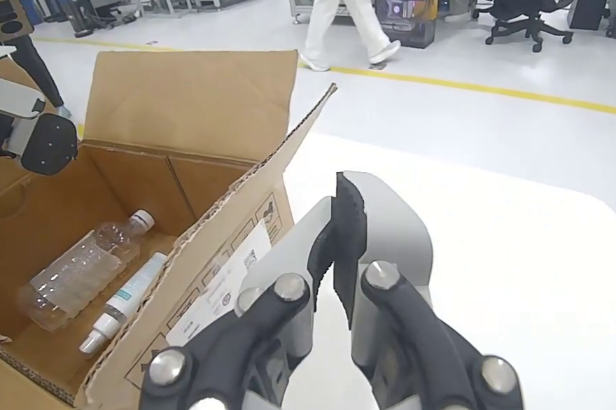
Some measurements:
### Would the bottle @ (54, 297) make it through a 10 centimetres-wide passage? Return a boolean.
True

### Depth estimate for the bottle @ (54, 297), please.
Approximately 37.2 centimetres.

### What distance is the box @ (182, 133) from the camera at?
Approximately 34.8 centimetres.

